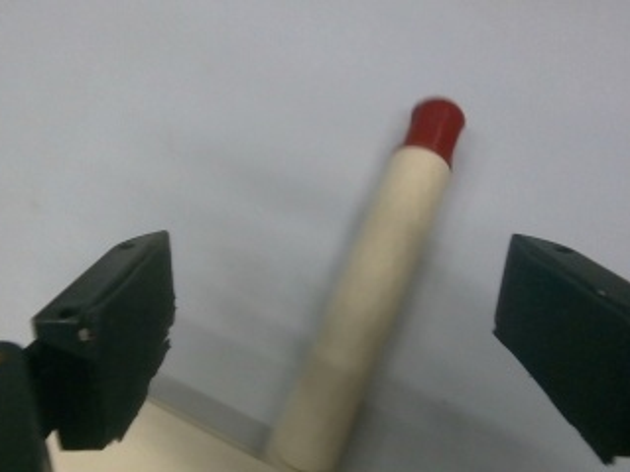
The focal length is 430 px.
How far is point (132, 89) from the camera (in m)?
0.206
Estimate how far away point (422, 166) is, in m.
0.161
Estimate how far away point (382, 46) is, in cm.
21.5
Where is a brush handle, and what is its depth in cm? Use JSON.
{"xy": [312, 431], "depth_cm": 13.3}
